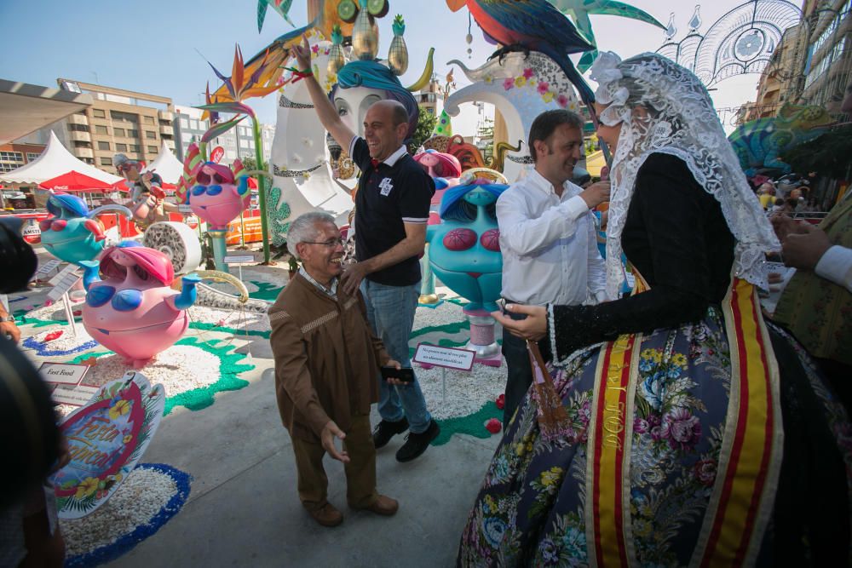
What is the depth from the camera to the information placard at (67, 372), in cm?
227.7
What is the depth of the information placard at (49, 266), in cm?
393.9
